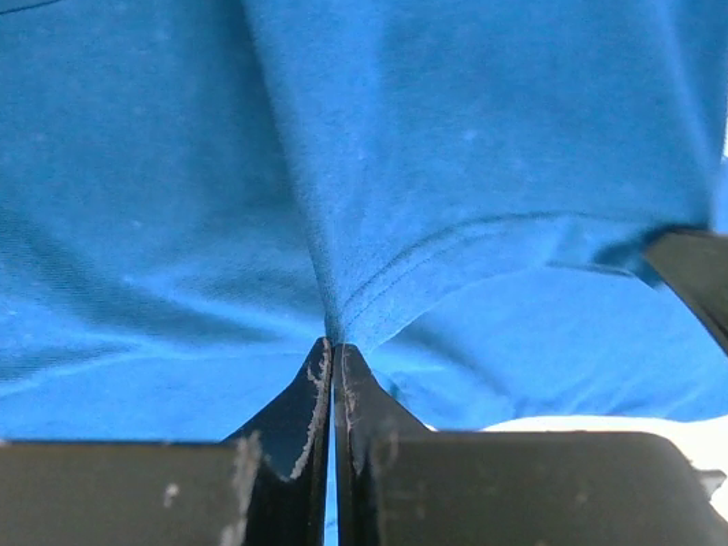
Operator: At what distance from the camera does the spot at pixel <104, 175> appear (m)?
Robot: 0.153 meters
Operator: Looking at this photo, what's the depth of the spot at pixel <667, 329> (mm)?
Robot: 350 millimeters
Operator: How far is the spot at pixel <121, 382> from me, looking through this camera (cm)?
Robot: 19.2 centimeters
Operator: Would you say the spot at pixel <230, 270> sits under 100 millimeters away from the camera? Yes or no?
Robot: No
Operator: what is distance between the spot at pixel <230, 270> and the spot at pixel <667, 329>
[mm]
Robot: 295 millimeters
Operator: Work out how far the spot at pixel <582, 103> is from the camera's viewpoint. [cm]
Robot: 18.8 centimeters
